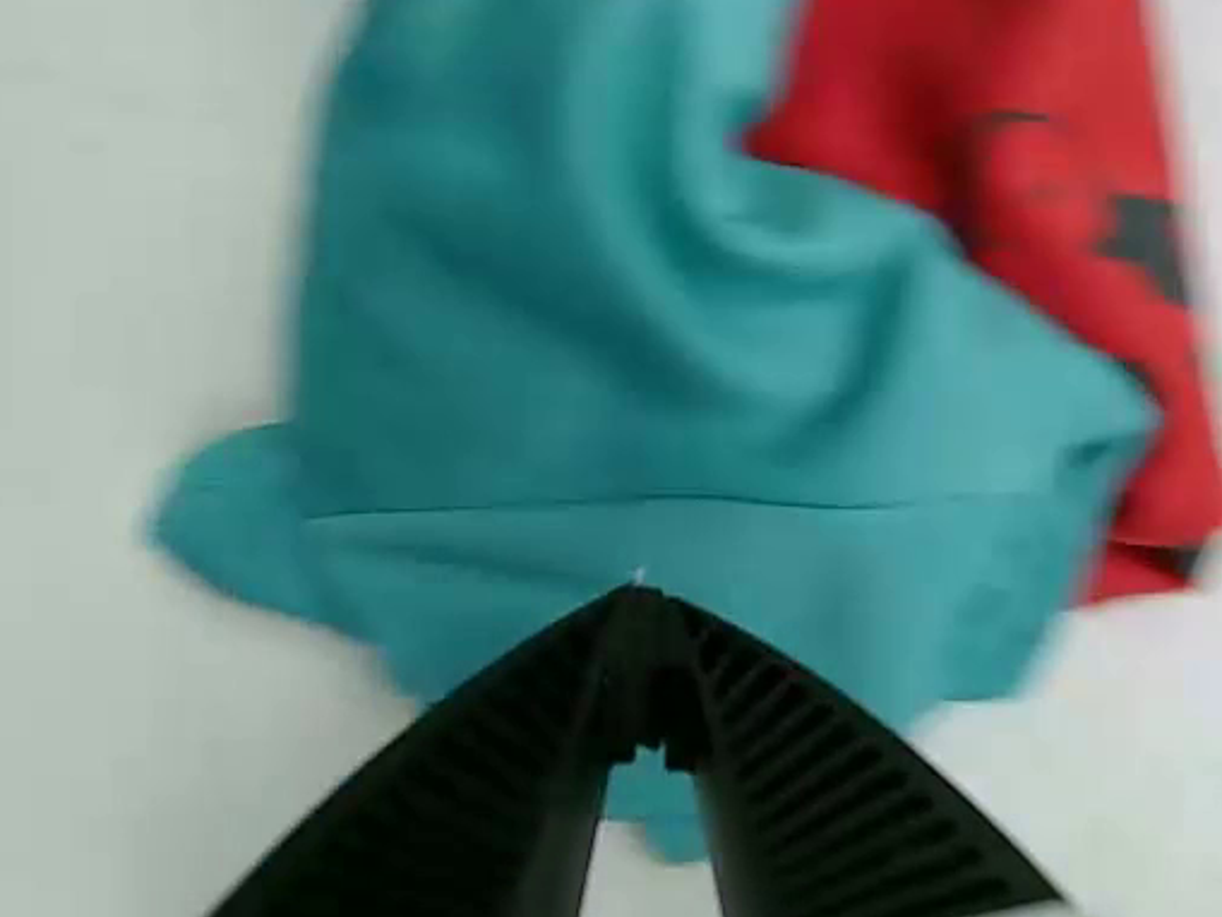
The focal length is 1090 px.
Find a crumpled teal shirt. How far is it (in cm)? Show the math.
Position in the image: (654, 351)
Edge pixels: (312, 176), (1113, 494)
Size in pixels = sqrt((1113 - 312)^2 + (494 - 176)^2) = 862 px
True size ≈ 16.8 cm
Depth = focal length * true size / size in pixels = 1090 * 16.8 / 862 = 21.2 cm
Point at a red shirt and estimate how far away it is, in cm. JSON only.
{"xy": [985, 133], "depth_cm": 19.3}
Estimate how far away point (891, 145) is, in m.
0.205
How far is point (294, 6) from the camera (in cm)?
23.5
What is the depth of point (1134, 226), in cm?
19.4
